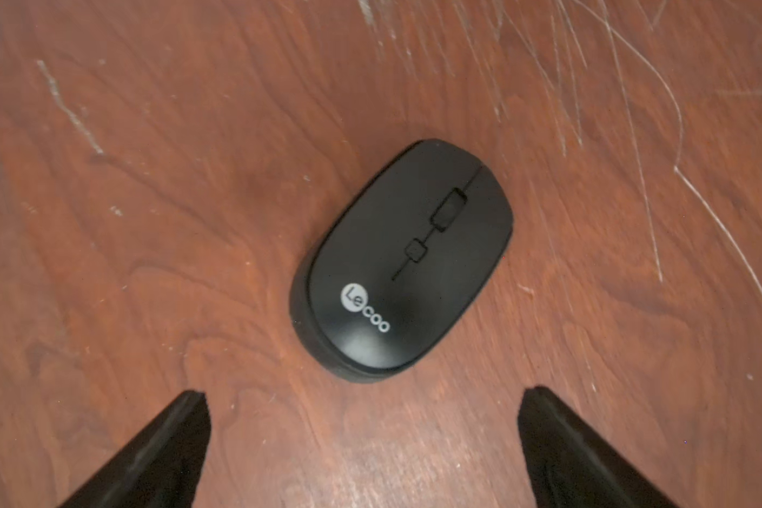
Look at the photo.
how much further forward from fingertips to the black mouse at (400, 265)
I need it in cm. 5.0 cm
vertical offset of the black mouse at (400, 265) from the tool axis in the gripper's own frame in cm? up: 0.8 cm
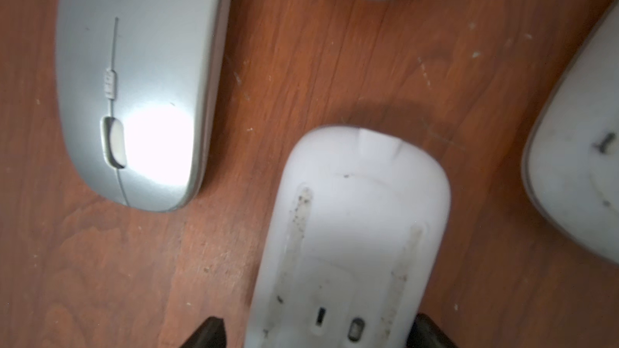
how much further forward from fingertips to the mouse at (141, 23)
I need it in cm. 3.8 cm
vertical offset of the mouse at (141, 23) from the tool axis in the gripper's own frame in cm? up: 9.4 cm
